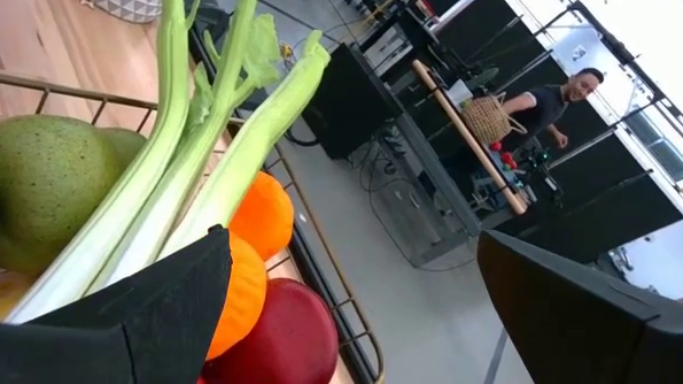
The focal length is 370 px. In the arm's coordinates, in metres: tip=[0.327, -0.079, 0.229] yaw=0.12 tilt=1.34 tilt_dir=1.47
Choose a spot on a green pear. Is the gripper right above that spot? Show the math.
Green pear: at (41, 189)
Where the gripper would land: below the picture
Error right in the picture ≈ -0.082 m
Error up in the picture ≈ 0.044 m
Picture right, in the arm's axes = (cos(yaw), sin(yaw)) = (cos(0.12), sin(0.12)) = (0.993, 0.120)
Picture up, in the arm's axes = (-sin(yaw), cos(yaw)) = (-0.120, 0.993)
Move = error right × picture right + error up × picture up = -0.082 × (0.993, 0.120) + 0.044 × (-0.120, 0.993) = (-0.087, 0.034) m
Goal = tip + move = (0.327, -0.079) + (-0.087, 0.034) = (0.240, -0.045) m
Distance to move = √((-0.087)² + 0.034²) = 0.093 m
Lined up (within 0.02 m)? 0.093 ≥ 0.02, so no
